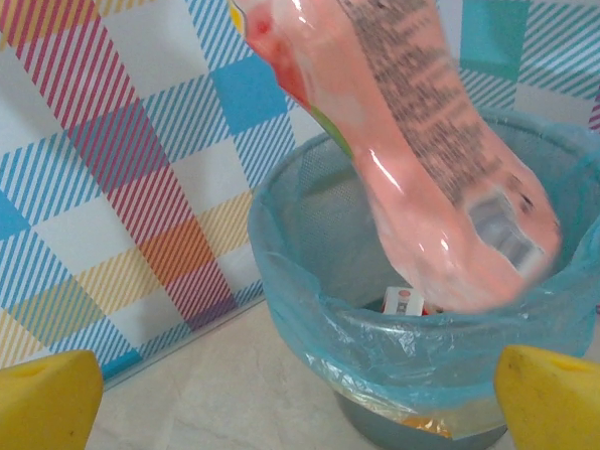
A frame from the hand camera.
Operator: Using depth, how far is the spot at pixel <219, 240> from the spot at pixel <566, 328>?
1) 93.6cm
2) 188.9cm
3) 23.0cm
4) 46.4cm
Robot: 4
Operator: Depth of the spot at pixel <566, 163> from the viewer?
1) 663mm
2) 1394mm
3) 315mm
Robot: 3
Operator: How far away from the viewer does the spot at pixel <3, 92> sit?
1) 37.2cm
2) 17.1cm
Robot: 1
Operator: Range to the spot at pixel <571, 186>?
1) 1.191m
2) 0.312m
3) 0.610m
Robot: 2
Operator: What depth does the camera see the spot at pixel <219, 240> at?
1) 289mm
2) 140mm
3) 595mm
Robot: 3
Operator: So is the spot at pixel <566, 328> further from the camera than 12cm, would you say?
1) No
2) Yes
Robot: 2
